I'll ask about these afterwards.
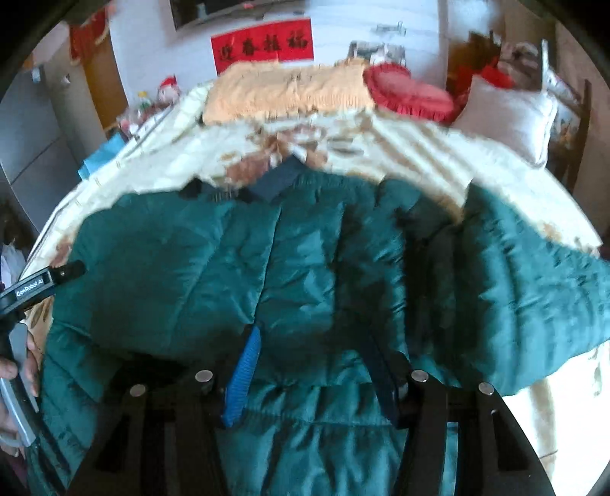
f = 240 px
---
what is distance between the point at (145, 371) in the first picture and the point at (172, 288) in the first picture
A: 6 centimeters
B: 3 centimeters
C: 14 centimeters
A
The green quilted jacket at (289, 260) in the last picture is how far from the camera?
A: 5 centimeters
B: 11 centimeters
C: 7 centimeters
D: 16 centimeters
D
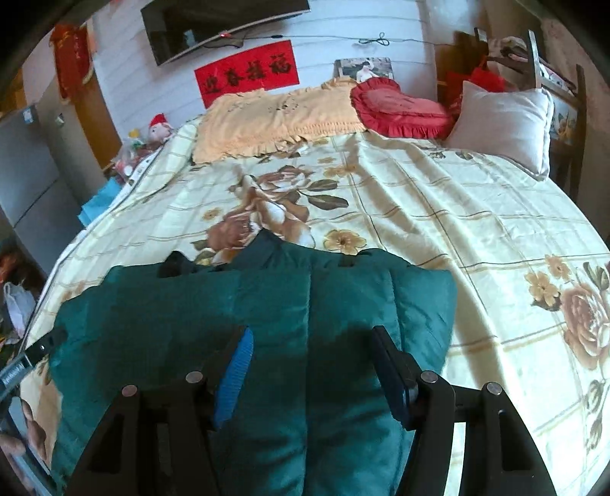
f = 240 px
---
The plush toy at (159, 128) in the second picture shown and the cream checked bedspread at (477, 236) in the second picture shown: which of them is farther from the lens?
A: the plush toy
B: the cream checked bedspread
A
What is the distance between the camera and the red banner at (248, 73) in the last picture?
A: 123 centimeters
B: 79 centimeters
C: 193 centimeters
B
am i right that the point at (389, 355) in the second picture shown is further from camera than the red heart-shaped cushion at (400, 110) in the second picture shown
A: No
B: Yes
A
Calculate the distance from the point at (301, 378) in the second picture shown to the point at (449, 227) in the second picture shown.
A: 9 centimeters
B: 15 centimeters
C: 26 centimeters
C
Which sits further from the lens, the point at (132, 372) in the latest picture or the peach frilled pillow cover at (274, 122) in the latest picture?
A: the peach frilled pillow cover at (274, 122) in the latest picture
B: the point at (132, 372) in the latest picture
A
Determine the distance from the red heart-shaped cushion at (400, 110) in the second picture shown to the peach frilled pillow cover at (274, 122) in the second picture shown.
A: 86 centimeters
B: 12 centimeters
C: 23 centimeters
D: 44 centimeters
D
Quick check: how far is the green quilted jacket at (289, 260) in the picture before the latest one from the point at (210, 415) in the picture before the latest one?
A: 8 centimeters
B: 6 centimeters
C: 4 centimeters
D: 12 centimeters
D
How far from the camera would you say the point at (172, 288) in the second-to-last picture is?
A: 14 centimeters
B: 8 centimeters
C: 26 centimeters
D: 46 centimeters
A
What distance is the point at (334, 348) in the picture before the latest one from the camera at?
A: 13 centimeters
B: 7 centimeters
A
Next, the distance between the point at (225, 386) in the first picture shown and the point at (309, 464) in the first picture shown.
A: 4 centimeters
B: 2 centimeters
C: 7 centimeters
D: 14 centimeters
C
